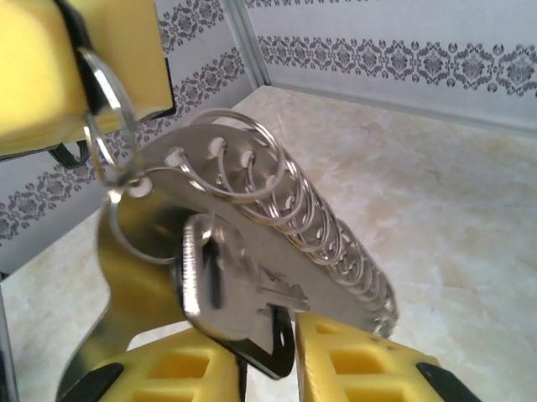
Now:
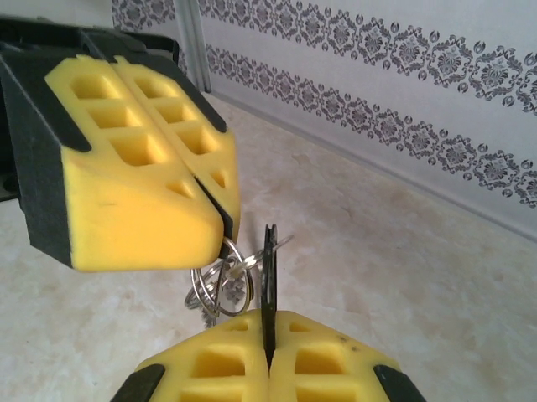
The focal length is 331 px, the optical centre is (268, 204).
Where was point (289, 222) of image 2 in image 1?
[363, 195]
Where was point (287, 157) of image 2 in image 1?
[355, 129]
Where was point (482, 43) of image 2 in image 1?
out of view
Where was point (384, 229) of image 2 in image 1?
[484, 187]
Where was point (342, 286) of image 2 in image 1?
[436, 258]
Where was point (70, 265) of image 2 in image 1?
moved
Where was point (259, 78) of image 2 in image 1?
[315, 55]
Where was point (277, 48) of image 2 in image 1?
[327, 16]
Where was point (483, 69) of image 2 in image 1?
out of view
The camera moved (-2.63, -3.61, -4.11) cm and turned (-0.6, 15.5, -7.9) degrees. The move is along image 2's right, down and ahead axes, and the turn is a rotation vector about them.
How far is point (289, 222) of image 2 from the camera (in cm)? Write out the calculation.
In image 1: (363, 195)
Lens distortion: small
With the camera's turn undone = (363, 195) rotated by (0.6, -15.5, 7.9) degrees = (272, 199)
Parallax in y = 199 − 222 = -23 px
Pixels from centre = 199 − 204 = -5 px
Depth = (focal length × move down − pixels from centre × move ahead) ÷ parallax = (331 × (-3.61) − (-5) × (-4.11)) ÷ (-23) = (-1194.91 − 20.55) ÷ (-23) = -1215.46 ÷ (-23) = 52.8 cm
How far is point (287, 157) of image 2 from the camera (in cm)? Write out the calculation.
In image 1: (355, 129)
Lens distortion: small
With the camera's turn undone = (355, 129) rotated by (0.6, -15.5, 7.9) degrees = (273, 134)
Parallax in y = 134 − 157 = -23 px
Pixels from centre = 134 − 204 = -70 px
Depth = (focal length × move down − pixels from centre × move ahead) ÷ parallax = (331 × (-3.61) − (-70) × (-4.11)) ÷ (-23) = (-1194.91 − 287.7) ÷ (-23) = -1482.61 ÷ (-23) = 64.5 cm
